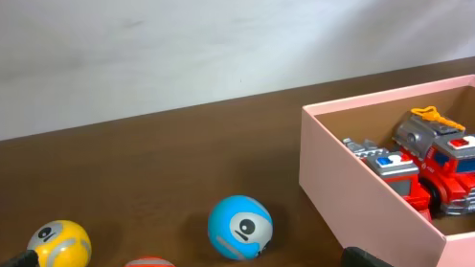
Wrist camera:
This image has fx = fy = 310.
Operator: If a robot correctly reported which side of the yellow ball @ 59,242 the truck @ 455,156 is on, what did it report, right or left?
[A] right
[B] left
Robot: A
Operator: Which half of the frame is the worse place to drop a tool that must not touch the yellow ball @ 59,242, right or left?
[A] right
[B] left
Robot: B
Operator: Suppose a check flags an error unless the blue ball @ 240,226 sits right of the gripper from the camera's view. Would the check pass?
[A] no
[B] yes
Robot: B
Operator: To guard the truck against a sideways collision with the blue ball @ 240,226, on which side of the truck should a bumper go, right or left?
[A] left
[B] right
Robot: A
